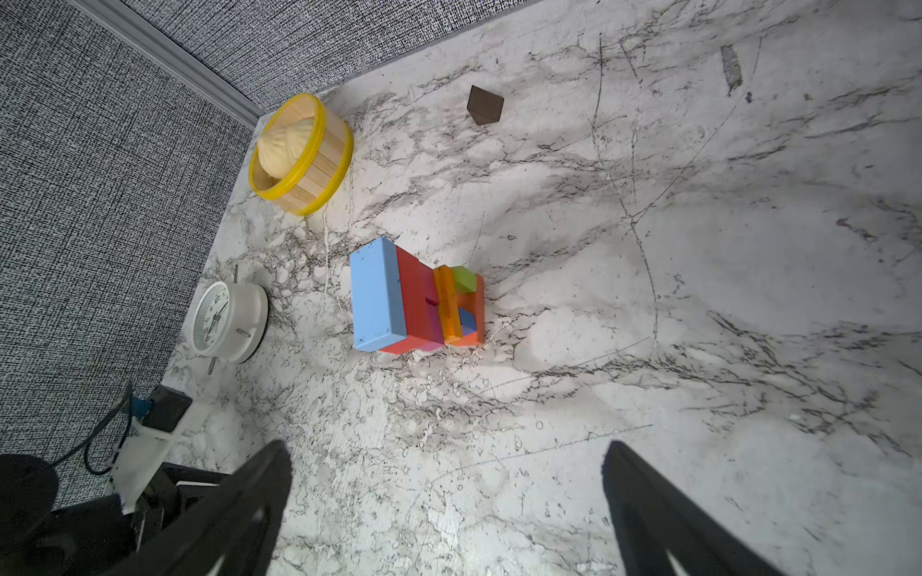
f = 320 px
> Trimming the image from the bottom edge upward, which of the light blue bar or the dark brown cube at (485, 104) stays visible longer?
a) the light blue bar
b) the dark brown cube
b) the dark brown cube
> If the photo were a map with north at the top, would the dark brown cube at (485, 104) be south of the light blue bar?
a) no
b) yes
a) no
